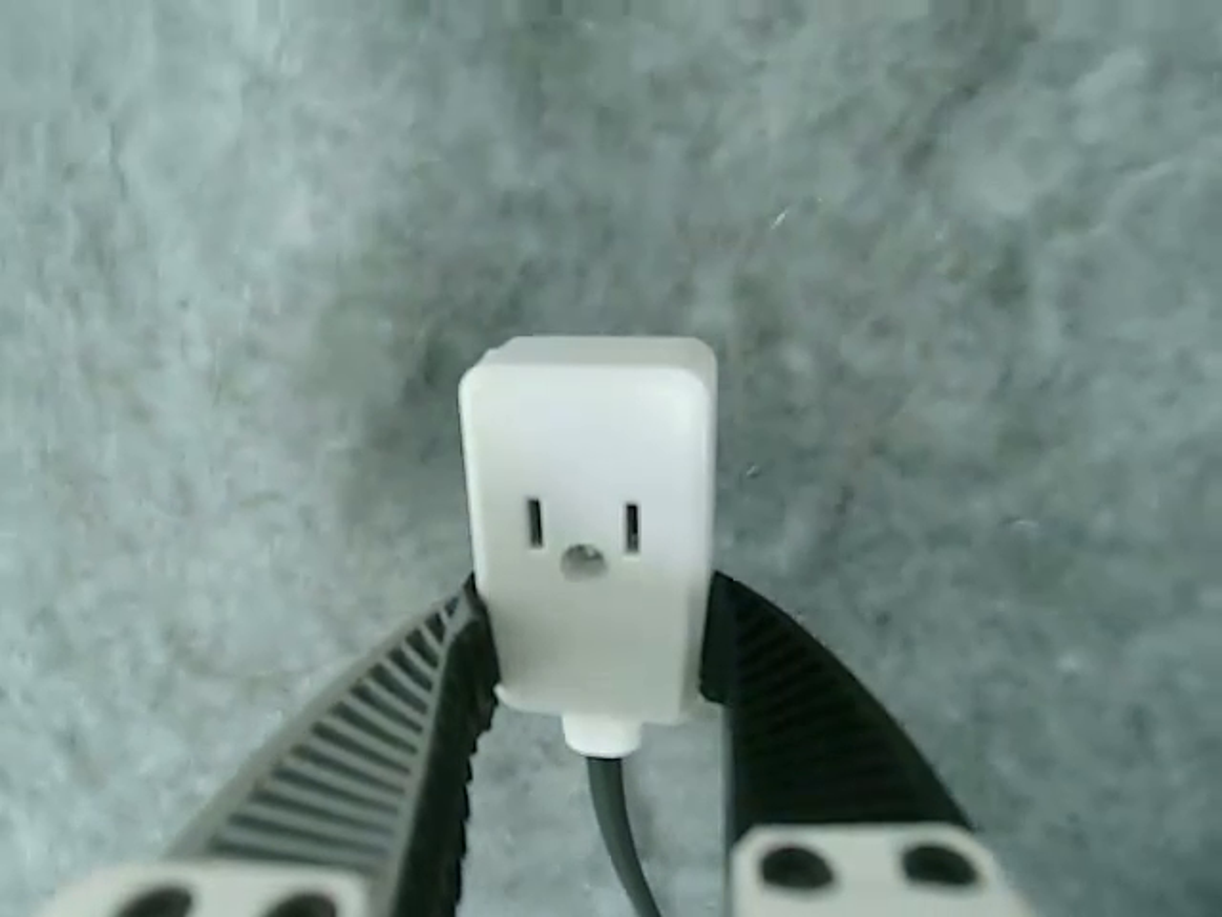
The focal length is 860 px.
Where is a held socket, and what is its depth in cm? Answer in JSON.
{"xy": [590, 497], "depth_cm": 11.0}
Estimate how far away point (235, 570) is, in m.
0.185
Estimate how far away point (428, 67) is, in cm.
15.2
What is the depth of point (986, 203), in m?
0.127
